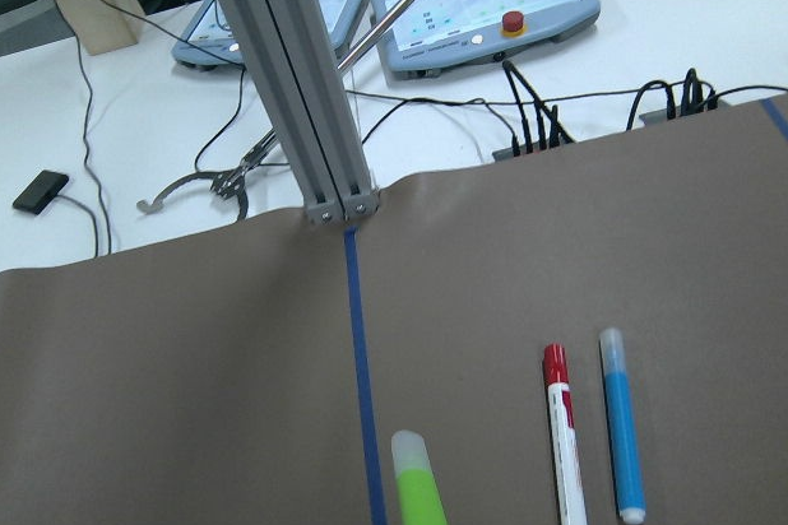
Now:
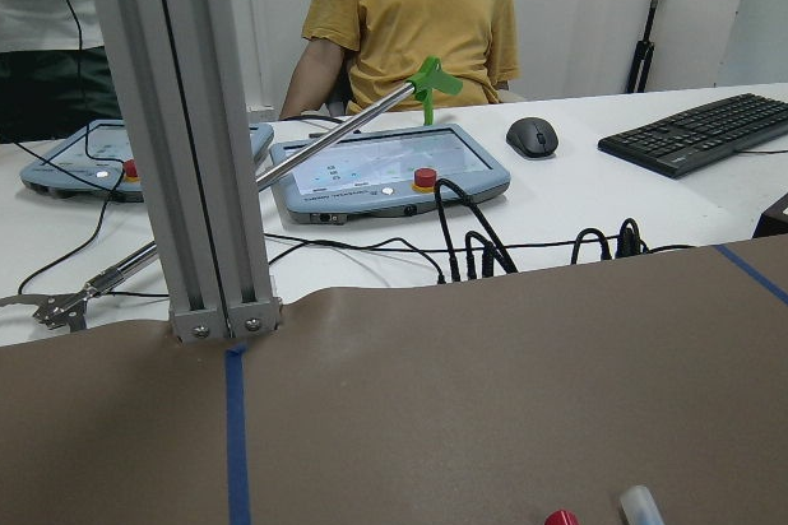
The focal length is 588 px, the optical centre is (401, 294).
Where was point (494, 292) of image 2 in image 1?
[546, 166]
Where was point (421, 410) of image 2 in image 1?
[475, 272]
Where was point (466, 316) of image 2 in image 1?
[518, 192]
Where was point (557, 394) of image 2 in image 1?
[577, 257]
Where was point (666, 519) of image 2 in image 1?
[630, 348]
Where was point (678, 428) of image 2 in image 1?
[663, 283]
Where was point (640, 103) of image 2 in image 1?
out of view
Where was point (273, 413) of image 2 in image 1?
[377, 276]
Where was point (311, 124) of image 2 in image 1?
out of view
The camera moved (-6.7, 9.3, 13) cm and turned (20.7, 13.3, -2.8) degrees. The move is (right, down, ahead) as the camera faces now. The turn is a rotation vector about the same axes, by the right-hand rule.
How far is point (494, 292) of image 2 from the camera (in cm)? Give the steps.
Match in image 1: (546, 166)
Lens distortion: small
Without the rotation = (546, 166) rotated by (-20.7, -13.3, 2.8) degrees = (405, 386)
Parallax in y = 386 - 292 = 94 px
Pixels from centre = 386 - 294 = 92 px
Depth = (focal length * move down - pixels from centre * move ahead) / parallax = (588 * 9.3 - 92 * 13) / 94 = (5468.4 - 1196) / 94 = 4272.4 / 94 = 45.5 cm
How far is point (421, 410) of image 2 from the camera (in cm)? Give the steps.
Match in image 1: (475, 272)
Lens distortion: small
Without the rotation = (475, 272) rotated by (-20.7, -13.3, 2.8) degrees = (332, 493)
Parallax in x = 332 - 421 = -89 px
Pixels from centre = 332 - 401 = -69 px
Depth = (focal length * move right - pixels from centre * move ahead) / parallax = (588 * (-6.7) - (-69) * 13) / (-89) = (-3939.6 - (-897)) / (-89) = -3042.6 / (-89) = 34.2 cm
